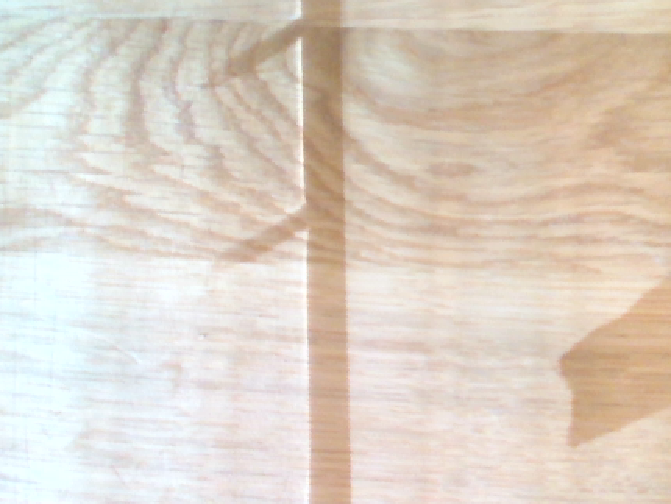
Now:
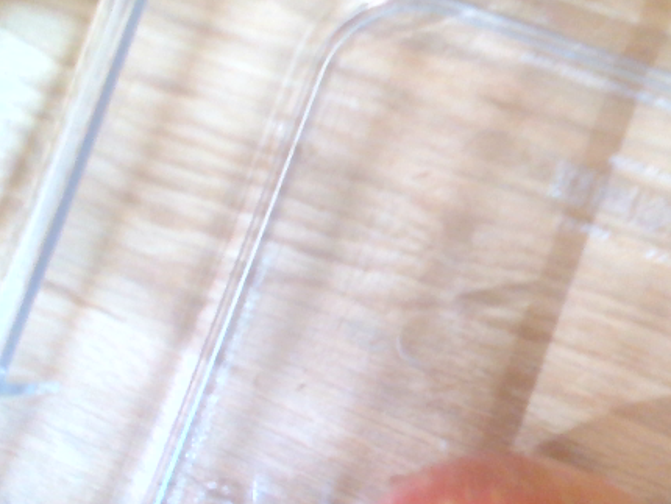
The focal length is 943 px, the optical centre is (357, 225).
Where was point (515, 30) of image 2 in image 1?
out of view
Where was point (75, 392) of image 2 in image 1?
out of view
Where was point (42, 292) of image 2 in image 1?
out of view
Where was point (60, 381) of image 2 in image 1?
out of view
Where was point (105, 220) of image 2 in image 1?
out of view
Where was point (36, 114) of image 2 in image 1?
out of view
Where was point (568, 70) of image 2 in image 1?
out of view
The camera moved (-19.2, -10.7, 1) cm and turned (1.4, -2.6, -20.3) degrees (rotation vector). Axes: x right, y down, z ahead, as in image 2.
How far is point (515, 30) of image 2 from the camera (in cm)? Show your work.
In image 1: out of view, so can't triangulate
Depth by eye: about 19.3 cm
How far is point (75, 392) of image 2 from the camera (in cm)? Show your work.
In image 1: out of view, so can't triangulate
Depth by eye: about 19.2 cm
